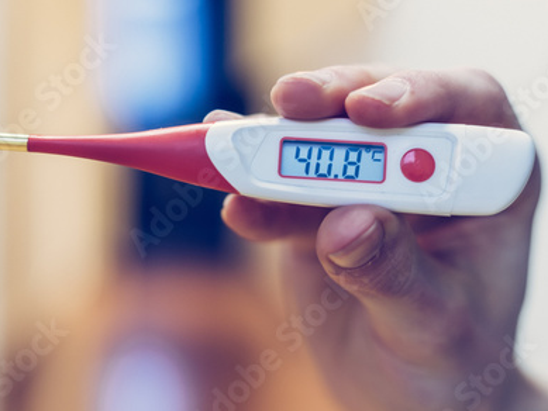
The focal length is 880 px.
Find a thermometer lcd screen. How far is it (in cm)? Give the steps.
Location: (333, 161)
Opposite edges: (281, 158), (383, 163)
Apparent size = sqrt((383 - 281)^2 + (163 - 158)^2) = 102 px
Real size: about 2.3 cm
Depth = focal length * real size / apparent size = 880 * 2.3 / 102 = 19.8 cm
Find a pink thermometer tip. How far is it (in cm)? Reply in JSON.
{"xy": [134, 152], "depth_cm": 20.3}
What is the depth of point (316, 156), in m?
0.197
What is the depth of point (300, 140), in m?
0.198
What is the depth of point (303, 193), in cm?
19.7
